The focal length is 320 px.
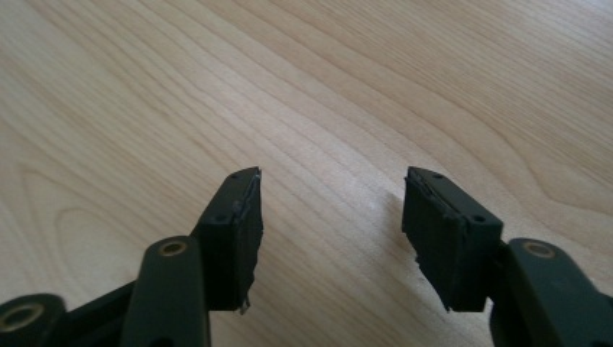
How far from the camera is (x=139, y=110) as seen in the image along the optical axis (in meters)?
0.140

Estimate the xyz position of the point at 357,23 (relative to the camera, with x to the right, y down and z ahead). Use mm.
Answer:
(24, -69, 144)

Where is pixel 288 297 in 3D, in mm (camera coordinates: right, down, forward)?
(-6, 44, 112)

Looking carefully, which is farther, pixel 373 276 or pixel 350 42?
pixel 350 42

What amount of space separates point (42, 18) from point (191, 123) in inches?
4.21

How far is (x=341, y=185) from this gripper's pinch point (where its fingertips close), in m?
0.011

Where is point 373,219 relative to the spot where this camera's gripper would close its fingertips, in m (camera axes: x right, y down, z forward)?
(0.016, 0.011, 0.005)

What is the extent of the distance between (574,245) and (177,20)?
192mm

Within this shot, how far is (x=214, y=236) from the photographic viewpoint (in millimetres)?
68

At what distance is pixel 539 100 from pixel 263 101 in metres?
0.113

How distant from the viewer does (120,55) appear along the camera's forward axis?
15.0 centimetres

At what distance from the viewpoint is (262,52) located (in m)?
0.144

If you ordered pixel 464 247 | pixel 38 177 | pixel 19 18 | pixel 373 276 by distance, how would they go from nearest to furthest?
1. pixel 464 247
2. pixel 373 276
3. pixel 38 177
4. pixel 19 18

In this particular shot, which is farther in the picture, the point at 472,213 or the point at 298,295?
the point at 298,295

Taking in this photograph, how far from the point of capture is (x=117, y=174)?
131mm

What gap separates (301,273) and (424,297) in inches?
1.71

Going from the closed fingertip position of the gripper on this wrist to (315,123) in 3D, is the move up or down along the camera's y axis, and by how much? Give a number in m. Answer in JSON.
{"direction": "up", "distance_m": 0.027}

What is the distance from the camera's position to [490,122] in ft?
0.411

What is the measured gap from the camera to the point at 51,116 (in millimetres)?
143

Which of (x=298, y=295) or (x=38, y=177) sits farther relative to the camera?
(x=38, y=177)

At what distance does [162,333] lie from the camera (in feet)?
0.153

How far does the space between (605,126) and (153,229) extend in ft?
0.591

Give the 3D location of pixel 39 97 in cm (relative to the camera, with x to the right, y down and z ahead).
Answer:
(-12.5, -3.5, 14.6)

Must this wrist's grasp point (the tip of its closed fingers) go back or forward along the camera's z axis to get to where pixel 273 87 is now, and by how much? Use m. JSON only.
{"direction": "forward", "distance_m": 0.025}

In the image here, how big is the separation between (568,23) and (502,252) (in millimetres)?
129

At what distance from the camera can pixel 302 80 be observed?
138 millimetres

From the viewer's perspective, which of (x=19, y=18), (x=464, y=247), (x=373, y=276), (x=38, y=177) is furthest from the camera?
(x=19, y=18)
